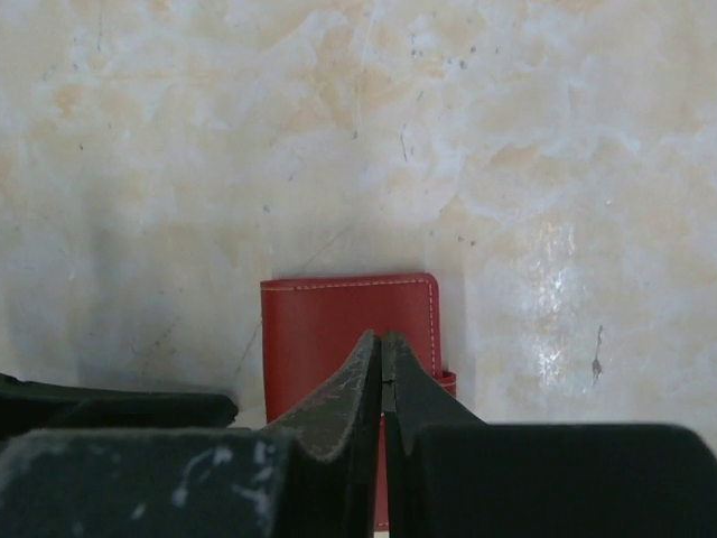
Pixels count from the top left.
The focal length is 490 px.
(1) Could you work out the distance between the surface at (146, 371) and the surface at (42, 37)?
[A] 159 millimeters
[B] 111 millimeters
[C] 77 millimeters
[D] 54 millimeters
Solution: A
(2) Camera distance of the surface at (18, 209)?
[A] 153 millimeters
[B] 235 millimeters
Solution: B
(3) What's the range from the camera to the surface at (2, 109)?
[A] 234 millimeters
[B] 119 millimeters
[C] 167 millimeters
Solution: A
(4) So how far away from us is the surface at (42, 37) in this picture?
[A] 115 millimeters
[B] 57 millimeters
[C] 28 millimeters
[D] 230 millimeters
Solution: D
